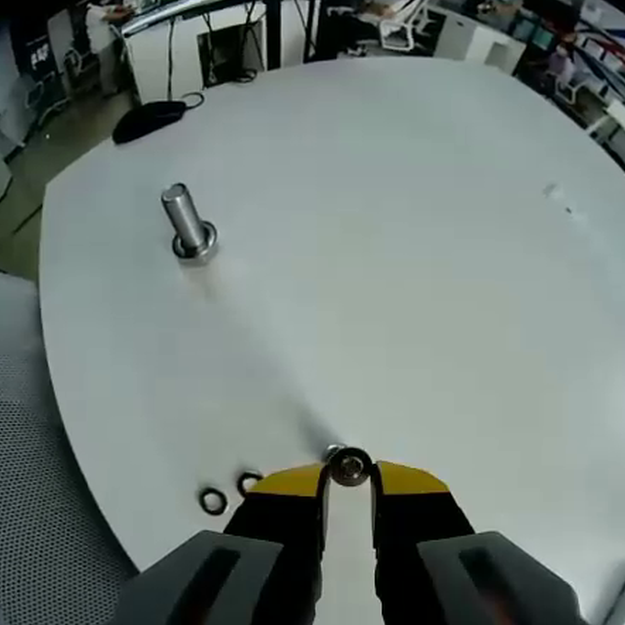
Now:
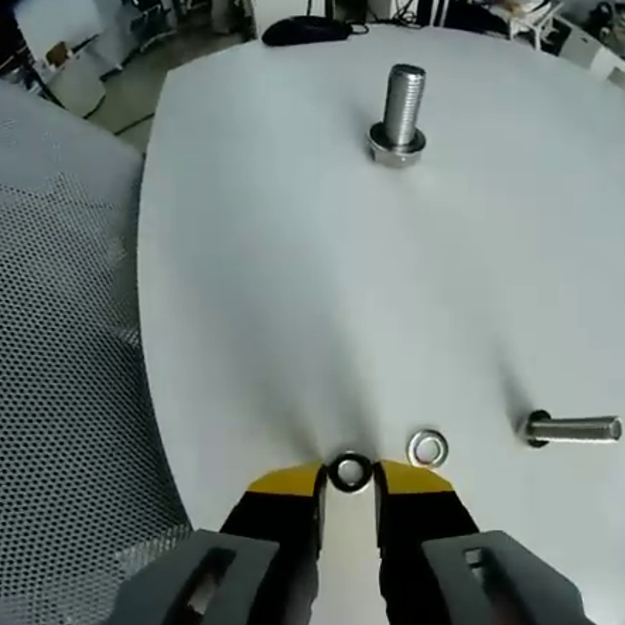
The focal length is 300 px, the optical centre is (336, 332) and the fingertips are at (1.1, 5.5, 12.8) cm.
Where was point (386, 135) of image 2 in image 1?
[184, 242]
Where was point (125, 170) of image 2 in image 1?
[25, 300]
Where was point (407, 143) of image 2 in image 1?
[201, 242]
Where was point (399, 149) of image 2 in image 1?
[196, 250]
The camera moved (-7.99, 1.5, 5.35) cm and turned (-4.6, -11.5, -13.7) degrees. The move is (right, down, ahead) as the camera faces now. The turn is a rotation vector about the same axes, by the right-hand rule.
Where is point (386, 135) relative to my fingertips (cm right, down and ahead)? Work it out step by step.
Match in image 1: (184, 242)
Lens distortion: too large to triangulate
Estimated depth ≈ 14.7 cm
Right of the camera ≈ 3.0 cm
Down from the camera ≈ -11.7 cm
Offset = (right, down, depth) - fingertips = (3.0, -11.7, 14.7) - (1.1, 5.5, 12.8) = (1.9, -17.2, 1.9) cm
Would the fingertips close on that exact spot? no
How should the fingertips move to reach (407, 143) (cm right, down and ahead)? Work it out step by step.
Match in image 1: (201, 242)
Lens distortion: too large to triangulate
Estimated depth ≈ 15.0 cm
Right of the camera ≈ 4.3 cm
Down from the camera ≈ -11.4 cm
Offset = (right, down, depth) - fingertips = (4.3, -11.4, 15.0) - (1.1, 5.5, 12.8) = (3.2, -16.9, 2.2) cm
Would the fingertips close on that exact spot? no
